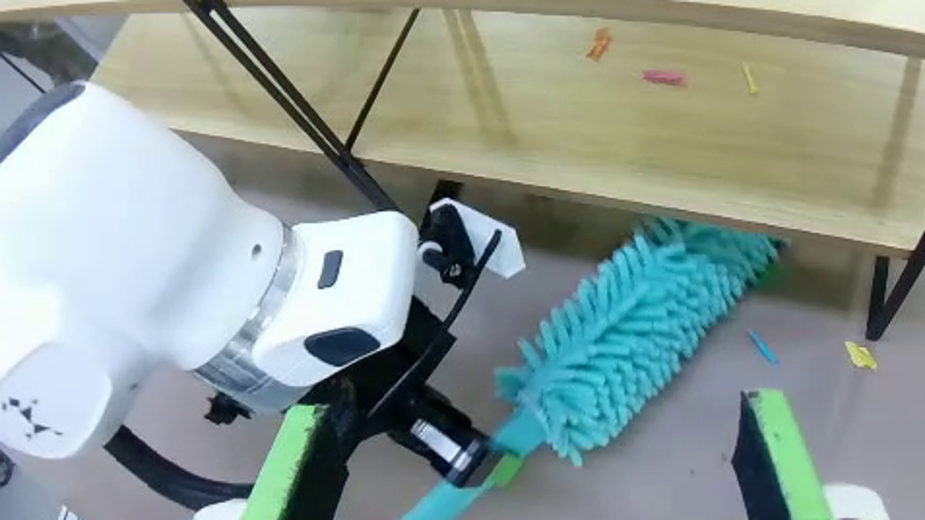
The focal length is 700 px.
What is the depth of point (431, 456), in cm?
36.9
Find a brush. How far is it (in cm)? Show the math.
Location: (617, 342)
Edge pixels: (520, 342), (613, 436)
Size in the image = √((613 − 520)² + (436 − 342)²) = 132 px
Physical size ≈ 9.5 cm
Depth = focal length × physical size / size in the image = 700 × 9.5 / 132 = 50.4 cm
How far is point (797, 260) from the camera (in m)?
0.545
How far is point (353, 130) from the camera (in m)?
0.523
